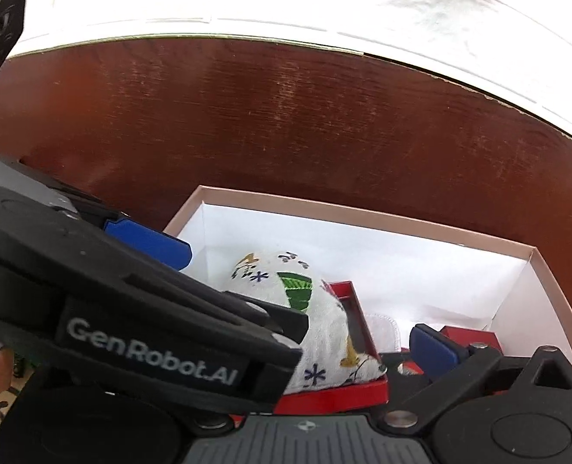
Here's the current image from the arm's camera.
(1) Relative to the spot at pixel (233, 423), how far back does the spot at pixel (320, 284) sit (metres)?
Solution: 0.151 meters
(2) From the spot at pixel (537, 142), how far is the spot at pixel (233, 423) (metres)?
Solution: 0.275 meters
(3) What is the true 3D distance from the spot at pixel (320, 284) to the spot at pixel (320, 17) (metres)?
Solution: 0.204 meters
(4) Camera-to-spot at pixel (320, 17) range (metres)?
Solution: 0.212 meters
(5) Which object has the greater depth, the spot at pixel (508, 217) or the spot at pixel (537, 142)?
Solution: the spot at pixel (508, 217)
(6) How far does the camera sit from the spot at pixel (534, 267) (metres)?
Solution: 0.221 meters
